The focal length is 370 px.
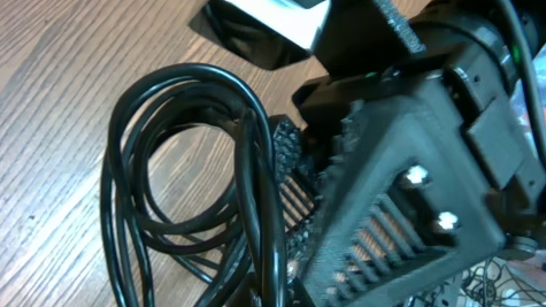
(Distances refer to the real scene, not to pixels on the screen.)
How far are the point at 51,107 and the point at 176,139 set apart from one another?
12.3 cm

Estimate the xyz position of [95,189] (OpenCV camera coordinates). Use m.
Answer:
(-0.169, 0.034, 0.358)

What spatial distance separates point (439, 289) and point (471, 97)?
1.283 feet

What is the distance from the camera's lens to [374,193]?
0.11 meters

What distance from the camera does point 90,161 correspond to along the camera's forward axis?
364mm

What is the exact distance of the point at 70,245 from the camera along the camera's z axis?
0.34 metres

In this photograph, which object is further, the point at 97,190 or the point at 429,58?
the point at 97,190

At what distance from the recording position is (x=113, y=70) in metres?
0.40

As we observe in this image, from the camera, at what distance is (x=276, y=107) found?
0.46m

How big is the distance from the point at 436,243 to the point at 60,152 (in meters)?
0.35

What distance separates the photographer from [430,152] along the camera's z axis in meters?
0.11

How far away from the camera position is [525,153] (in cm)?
12.3

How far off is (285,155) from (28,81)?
32.5cm

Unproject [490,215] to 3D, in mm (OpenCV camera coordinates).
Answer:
(71, 20, 120)

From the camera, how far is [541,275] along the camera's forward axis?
56.91 inches

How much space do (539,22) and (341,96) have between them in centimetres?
9.4

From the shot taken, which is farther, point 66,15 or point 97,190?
point 66,15

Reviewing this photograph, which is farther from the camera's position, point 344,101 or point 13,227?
point 13,227

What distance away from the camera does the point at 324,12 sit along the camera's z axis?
0.398ft

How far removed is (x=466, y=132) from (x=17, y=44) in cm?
42.0

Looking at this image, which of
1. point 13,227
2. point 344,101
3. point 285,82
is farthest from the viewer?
point 285,82

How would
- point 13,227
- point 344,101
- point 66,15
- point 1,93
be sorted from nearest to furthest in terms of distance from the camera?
point 344,101
point 13,227
point 1,93
point 66,15

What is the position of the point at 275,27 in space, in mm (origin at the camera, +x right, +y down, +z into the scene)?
(1, -40, 119)
